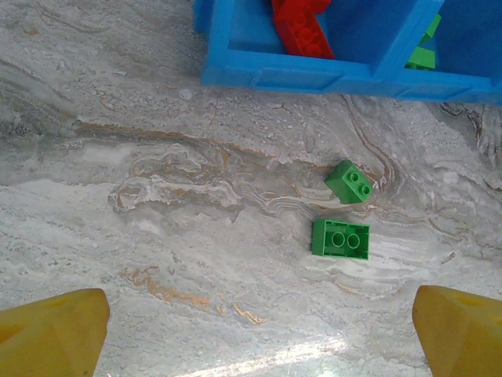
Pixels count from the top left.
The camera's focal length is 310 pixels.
Would the green lego at (335, 239) be right of centre in a horizontally flipped copy of this image? No
To push the green lego at (335, 239) away from the gripper, which side of it should your hand go on, left or right, as seen from the camera? Left
Should the camera pan left to bring the blue tray at (373, 35) to the centre of the shot? No
